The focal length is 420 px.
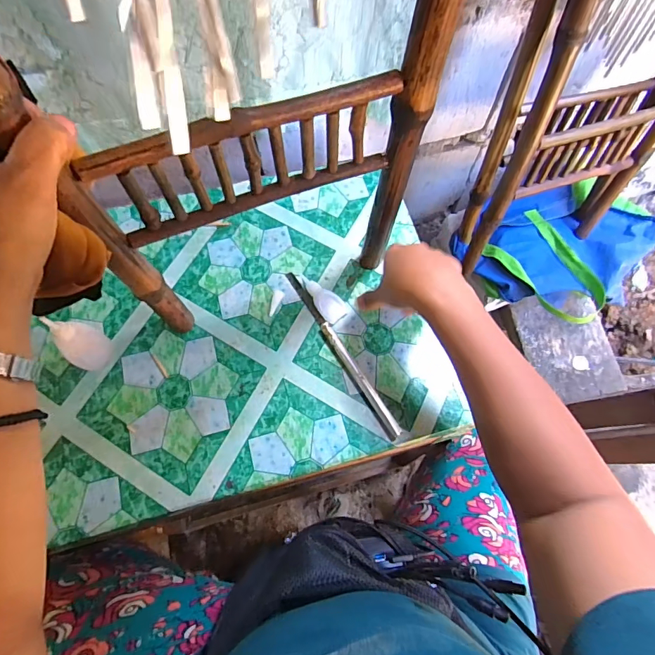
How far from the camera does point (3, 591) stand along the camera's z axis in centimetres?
23.8

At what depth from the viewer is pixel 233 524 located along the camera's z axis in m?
0.945

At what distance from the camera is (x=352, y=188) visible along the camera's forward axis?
59.6 cm

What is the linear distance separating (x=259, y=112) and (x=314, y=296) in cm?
24.7

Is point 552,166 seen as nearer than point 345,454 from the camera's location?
No

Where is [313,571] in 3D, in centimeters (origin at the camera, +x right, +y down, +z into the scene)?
(-1.4, 24.5, 40.2)

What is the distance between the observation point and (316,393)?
0.480 meters

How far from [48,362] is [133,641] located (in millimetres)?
324

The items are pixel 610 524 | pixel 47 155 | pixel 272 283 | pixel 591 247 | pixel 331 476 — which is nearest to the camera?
pixel 47 155

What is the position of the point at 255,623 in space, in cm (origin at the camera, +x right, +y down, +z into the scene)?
(-6.9, 28.7, 38.7)

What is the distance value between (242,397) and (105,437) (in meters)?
0.152

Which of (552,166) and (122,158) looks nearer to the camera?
(122,158)

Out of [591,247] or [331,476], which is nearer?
[591,247]

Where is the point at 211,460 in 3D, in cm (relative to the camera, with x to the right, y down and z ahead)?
(-12.5, 14.6, 44.8)

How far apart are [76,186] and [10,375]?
12.7cm

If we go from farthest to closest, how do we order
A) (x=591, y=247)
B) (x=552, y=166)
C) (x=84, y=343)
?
(x=591, y=247) > (x=552, y=166) > (x=84, y=343)

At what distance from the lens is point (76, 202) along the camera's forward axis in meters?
0.290

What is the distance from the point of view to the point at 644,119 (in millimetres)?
623

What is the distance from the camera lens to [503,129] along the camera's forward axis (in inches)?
23.83

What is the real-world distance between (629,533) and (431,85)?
0.347m

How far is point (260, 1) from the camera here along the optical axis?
18.29 inches

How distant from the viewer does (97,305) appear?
0.518m

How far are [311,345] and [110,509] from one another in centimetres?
27.5
